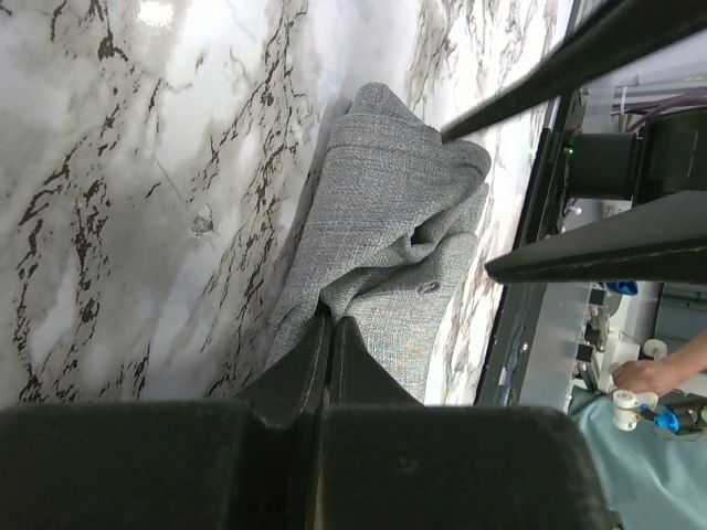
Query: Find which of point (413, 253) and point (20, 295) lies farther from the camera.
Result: Point (413, 253)
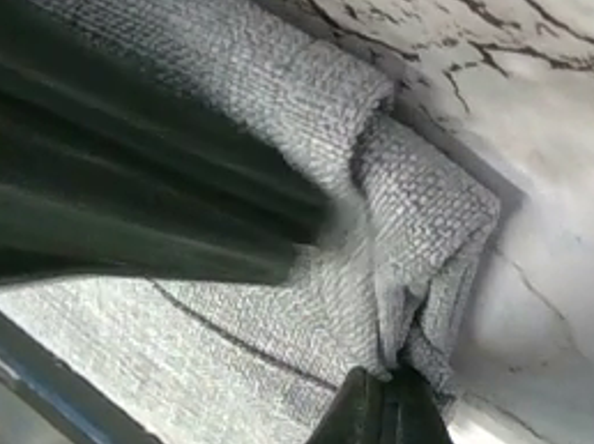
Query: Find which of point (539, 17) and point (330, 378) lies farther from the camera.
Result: Point (330, 378)
